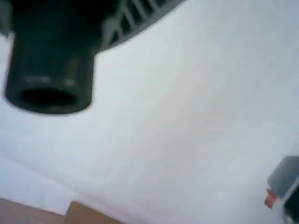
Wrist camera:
Query: Give me the depth of the black sleeve at (49,65). I need it in inches. Return JSON.
Result: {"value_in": 2.3}
Query: What's the distance to the spot at pixel (105,212) from the camera position, in inches? Return JSON.
Result: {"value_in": 12.3}
Query: Quick one: depth of the spot at pixel (28,46), in inches? Return JSON.
Result: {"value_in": 2.3}
